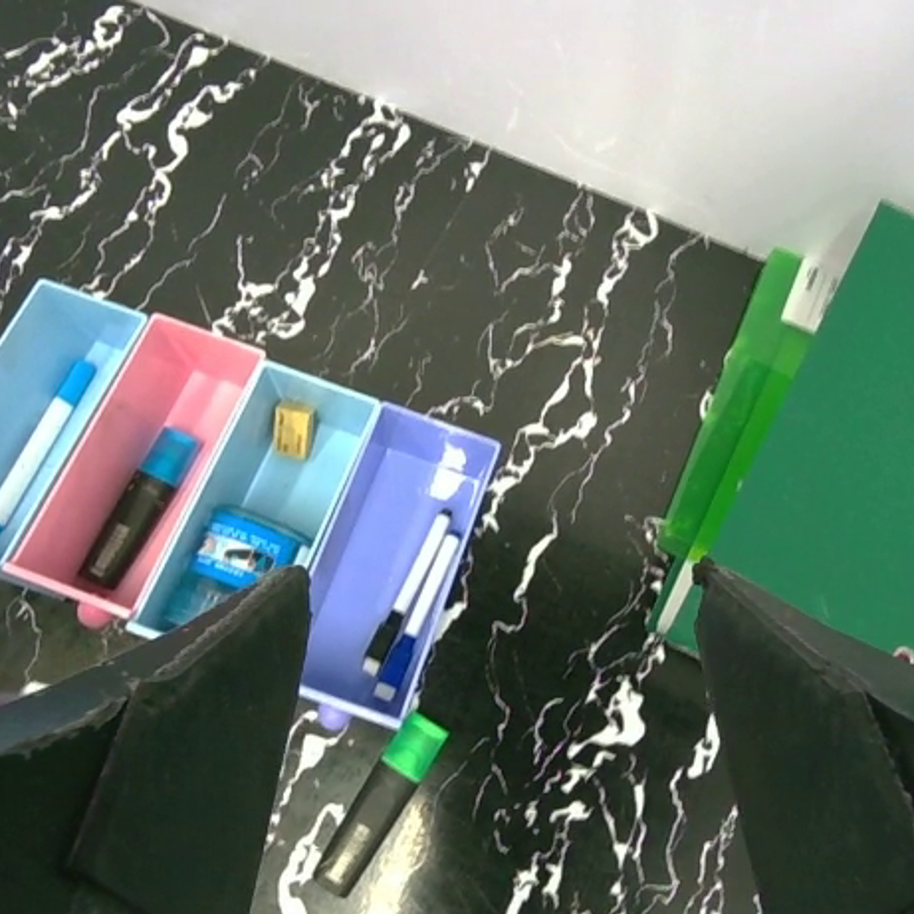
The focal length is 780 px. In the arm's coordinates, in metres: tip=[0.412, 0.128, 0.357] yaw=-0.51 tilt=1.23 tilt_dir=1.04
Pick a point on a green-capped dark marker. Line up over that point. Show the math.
Green-capped dark marker: at (379, 799)
Where the gripper would land: (463, 718)
Gap right in the picture ≈ -0.047 m
Gap up in the picture ≈ -0.046 m
Picture right, in the arm's axes = (cos(yaw), sin(yaw)) = (cos(-0.51), sin(-0.51)) = (0.873, -0.488)
Picture up, in the arm's axes = (-sin(yaw), cos(yaw)) = (0.488, 0.873)
Move = gap right × picture right + gap up × picture up = -0.047 × (0.873, -0.488) + (-0.046) × (0.488, 0.873) = (-0.063, -0.017) m
Goal = tip + move = (0.412, 0.128) + (-0.063, -0.017) = (0.349, 0.111) m
Length of the move = √((-0.063)² + (-0.017)²) = 0.065 m
Lined up before moving (within 0.02 m)? 0.065 ≥ 0.02, so no
